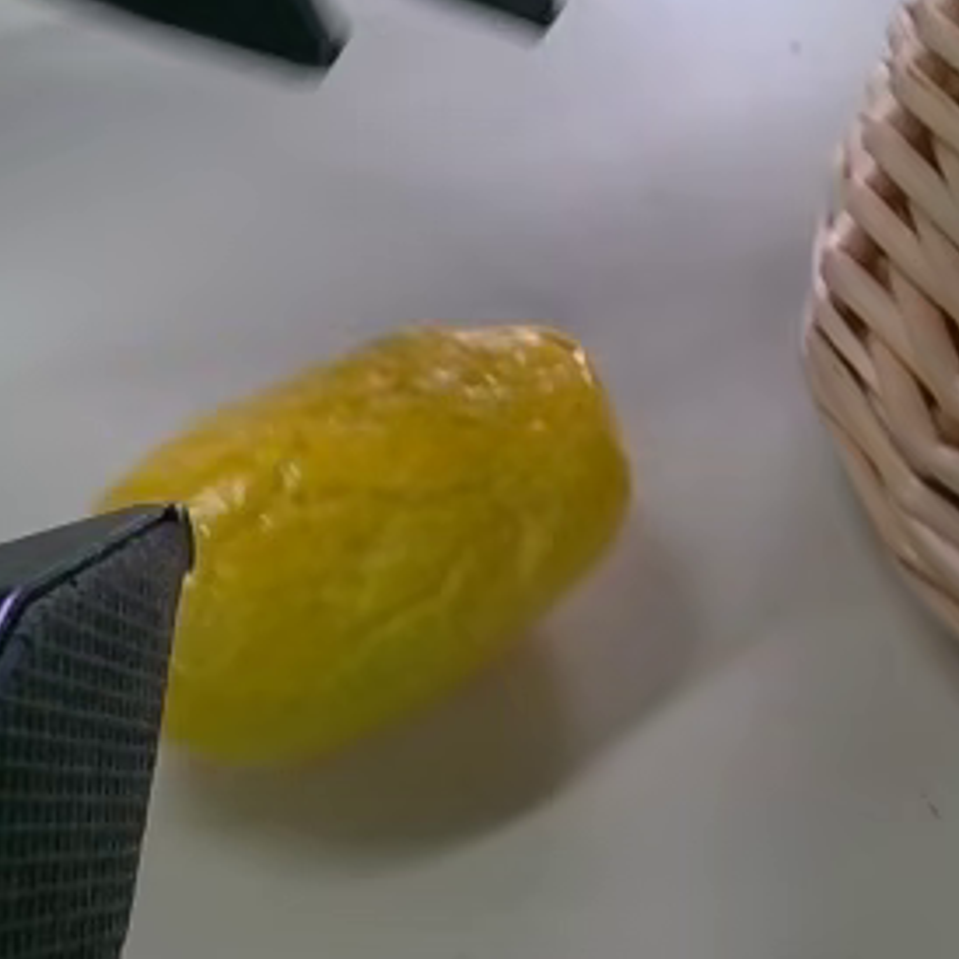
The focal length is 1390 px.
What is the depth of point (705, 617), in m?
0.191
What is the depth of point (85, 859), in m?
0.080
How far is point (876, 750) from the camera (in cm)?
17.7
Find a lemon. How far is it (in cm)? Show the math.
Pixel: (393, 505)
Edges: (304, 374), (444, 691)
Apparent size = sqrt((444 - 304)^2 + (691 - 374)^2) = 347 px
Actual size: about 4.1 cm
Depth = focal length * actual size / apparent size = 1390 * 4.1 / 347 = 16.4 cm
